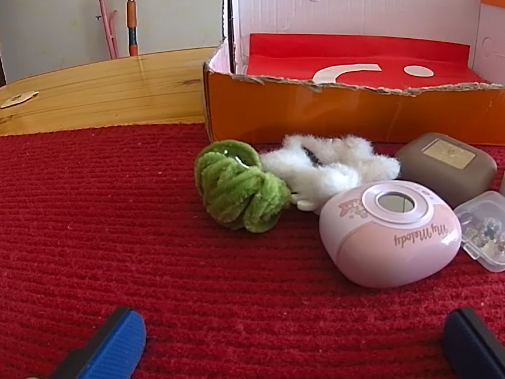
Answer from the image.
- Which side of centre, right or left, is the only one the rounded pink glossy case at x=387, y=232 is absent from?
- left
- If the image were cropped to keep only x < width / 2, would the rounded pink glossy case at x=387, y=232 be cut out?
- yes
